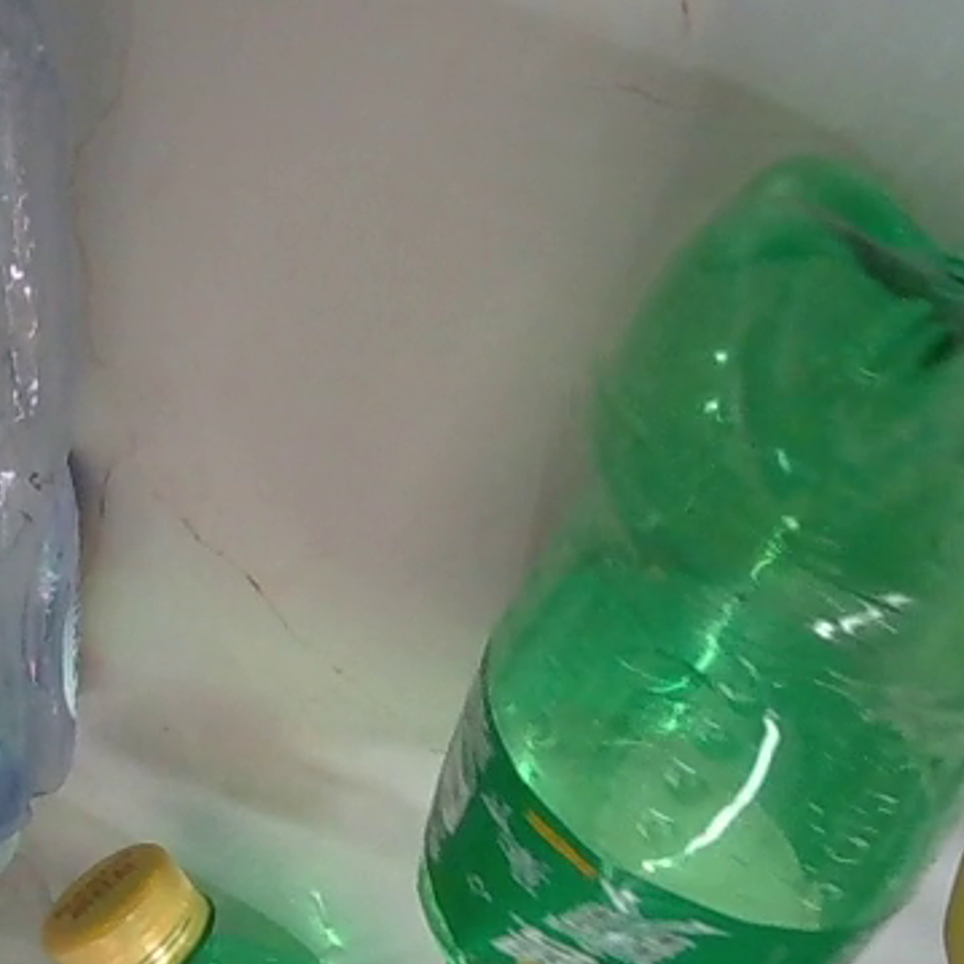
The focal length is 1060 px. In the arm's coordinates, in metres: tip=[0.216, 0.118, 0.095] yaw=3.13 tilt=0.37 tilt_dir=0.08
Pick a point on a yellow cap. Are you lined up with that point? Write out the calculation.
Yellow cap: pixel (119, 933)
Spot straight below the gripper: (545, 657)
Offset right in the image ≈ -0.081 m
Offset up in the image ≈ -0.094 m
Image right, in the arm's axes = (cos(yaw), sin(yaw)) = (cos(3.13), sin(3.13)) = (-1.000, 0.012)
Image up, in the arm's axes = (-sin(yaw), cos(yaw)) = (-0.012, -1.000)
Move = offset right × image right + offset up × image up = -0.081 × (-1.000, 0.012) + (-0.094) × (-0.012, -1.000) = (0.082, 0.093) m
New position = tip + move = (0.216, 0.118) + (0.082, 0.093) = (0.298, 0.211) m
Distance to move = √(0.082² + 0.093²) = 0.124 m
Lined up (within 0.02 m)? 0.124 ≥ 0.02, so no
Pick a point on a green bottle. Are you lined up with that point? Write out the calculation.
Green bottle: pixel (900, 490)
Spot straight below the gripper: (545, 657)
Offset right in the image ≈ 0.034 m
Offset up in the image ≈ 0.025 m
Image right, in the arm's axes = (cos(yaw), sin(yaw)) = (cos(3.13), sin(3.13)) = (-1.000, 0.012)
Image up, in the arm's axes = (-sin(yaw), cos(yaw)) = (-0.012, -1.000)
Move = offset right × image right + offset up × image up = 0.034 × (-1.000, 0.012) + 0.025 × (-0.012, -1.000) = (-0.034, -0.025) m
New position = tip + move = (0.216, 0.118) + (-0.034, -0.025) = (0.182, 0.093) m
Distance to move = √((-0.034)² + (-0.025)²) = 0.042 m
Lined up (within 0.02 m)? 0.042 ≥ 0.02, so no
